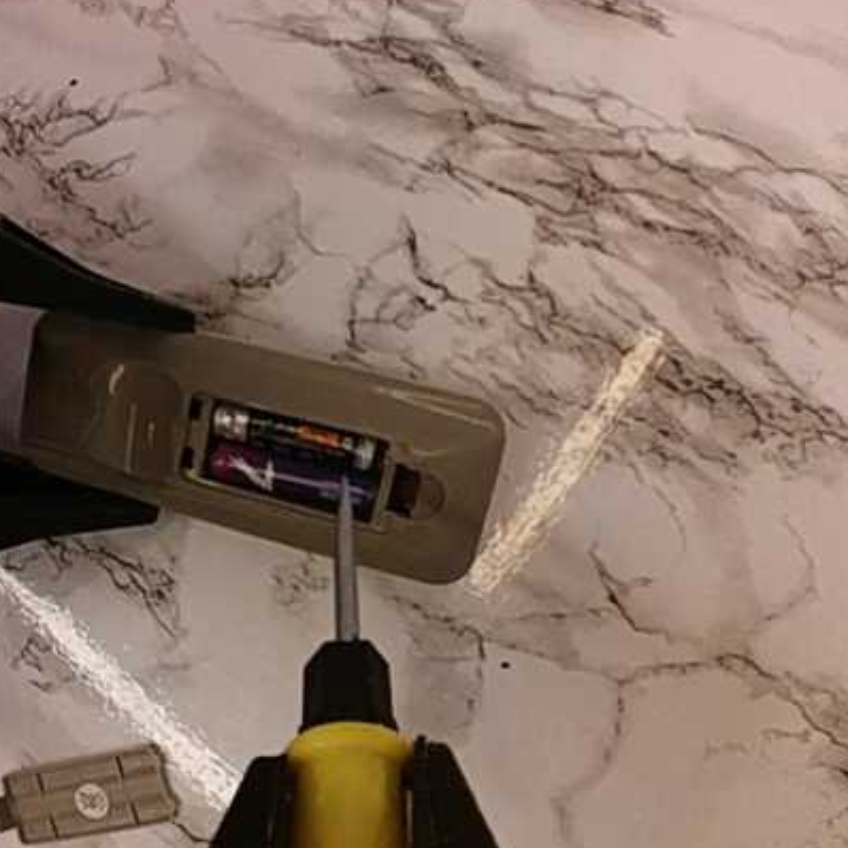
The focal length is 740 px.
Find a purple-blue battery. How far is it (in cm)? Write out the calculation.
Position in the image: (286, 478)
Edges: (207, 454), (375, 501)
Apparent size = sqrt((375 - 207)^2 + (501 - 454)^2) = 174 px
Actual size ≈ 4.4 cm
Distance = focal length * actual size / apparent size = 740 * 4.4 / 174 = 18.7 cm
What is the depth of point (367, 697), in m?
0.10
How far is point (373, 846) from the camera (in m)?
0.08
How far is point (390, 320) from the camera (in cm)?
21.8
